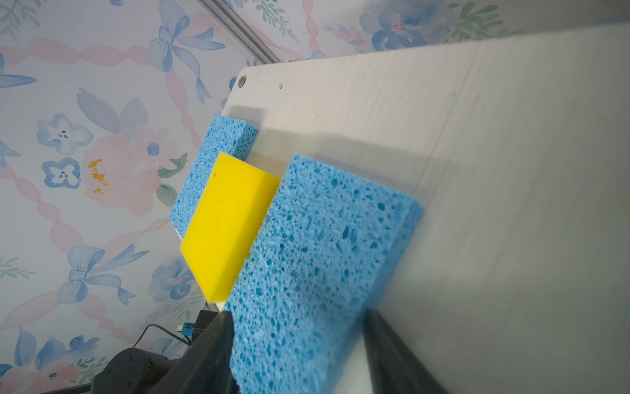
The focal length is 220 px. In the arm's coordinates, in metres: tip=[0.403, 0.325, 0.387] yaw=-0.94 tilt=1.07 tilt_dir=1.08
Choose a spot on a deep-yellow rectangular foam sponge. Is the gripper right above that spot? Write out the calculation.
Deep-yellow rectangular foam sponge: pixel (226, 222)
Where the gripper would land: (307, 322)
Gap right in the image ≈ -0.059 m
Gap up in the image ≈ 0.054 m
Image right, in the arm's axes = (cos(yaw), sin(yaw)) = (cos(-0.94), sin(-0.94)) = (0.590, -0.808)
Image up, in the arm's axes = (-sin(yaw), cos(yaw)) = (0.808, 0.590)
Move = gap right × image right + gap up × image up = -0.059 × (0.590, -0.808) + 0.054 × (0.808, 0.590) = (0.009, 0.080) m
Goal = tip + move = (0.403, 0.325) + (0.009, 0.080) = (0.412, 0.405) m
Distance to move = √(0.009² + 0.080²) = 0.081 m
Lined up (within 0.02 m)? 0.081 ≥ 0.02, so no
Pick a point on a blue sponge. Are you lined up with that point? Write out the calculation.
Blue sponge: pixel (335, 233)
Where the gripper would land: (307, 322)
Gap right in the image ≈ 0.019 m
Gap up in the image ≈ 0.034 m
Image right, in the arm's axes = (cos(yaw), sin(yaw)) = (cos(-0.94), sin(-0.94)) = (0.590, -0.808)
Image up, in the arm's axes = (-sin(yaw), cos(yaw)) = (0.808, 0.590)
Move = gap right × image right + gap up × image up = 0.019 × (0.590, -0.808) + 0.034 × (0.808, 0.590) = (0.039, 0.005) m
Goal = tip + move = (0.403, 0.325) + (0.039, 0.005) = (0.442, 0.330) m
Distance to move = √(0.039² + 0.005²) = 0.039 m
Lined up (within 0.02 m)? 0.039 ≥ 0.02, so no
